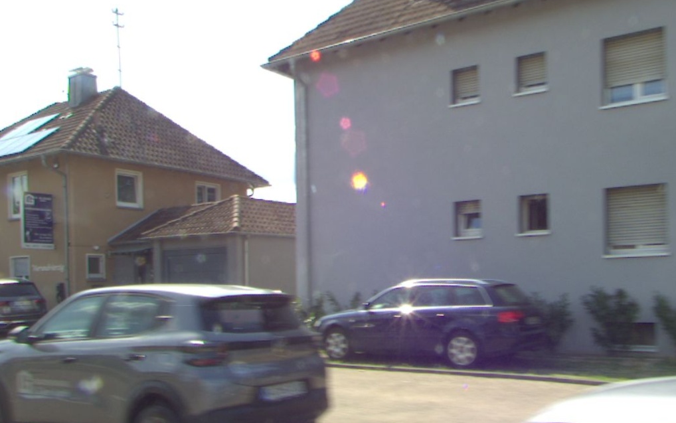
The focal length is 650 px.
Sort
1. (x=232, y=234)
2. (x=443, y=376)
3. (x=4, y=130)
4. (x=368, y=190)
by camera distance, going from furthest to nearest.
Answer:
(x=4, y=130) > (x=232, y=234) > (x=368, y=190) > (x=443, y=376)

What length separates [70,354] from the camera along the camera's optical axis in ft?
20.0

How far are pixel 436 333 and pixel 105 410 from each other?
6.07 metres

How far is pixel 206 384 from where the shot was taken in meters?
5.12

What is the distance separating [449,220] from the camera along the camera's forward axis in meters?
14.1

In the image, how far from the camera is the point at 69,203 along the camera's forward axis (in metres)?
23.2

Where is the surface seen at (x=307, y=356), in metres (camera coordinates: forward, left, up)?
(5.96, 0.28, -1.28)

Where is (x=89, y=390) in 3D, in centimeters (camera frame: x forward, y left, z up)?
(584, 214, -151)

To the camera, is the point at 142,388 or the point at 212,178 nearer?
the point at 142,388

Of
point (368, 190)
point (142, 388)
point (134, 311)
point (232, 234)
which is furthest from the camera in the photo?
point (232, 234)

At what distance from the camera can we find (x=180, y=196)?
2642cm

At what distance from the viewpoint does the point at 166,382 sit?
208 inches

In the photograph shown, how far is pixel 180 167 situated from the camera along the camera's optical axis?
2567cm

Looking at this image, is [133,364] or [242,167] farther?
[242,167]

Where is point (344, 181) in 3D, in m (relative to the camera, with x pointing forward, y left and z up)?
(15.95, -0.20, 0.67)

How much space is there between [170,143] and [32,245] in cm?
658

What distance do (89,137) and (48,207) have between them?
2.66 m

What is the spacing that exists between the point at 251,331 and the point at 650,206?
9065 millimetres

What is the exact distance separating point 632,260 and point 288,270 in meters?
11.8

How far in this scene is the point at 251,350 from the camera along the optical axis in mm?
5484

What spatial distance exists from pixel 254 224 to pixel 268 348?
1469 centimetres

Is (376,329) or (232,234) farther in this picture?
(232,234)

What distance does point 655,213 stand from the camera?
11652 mm
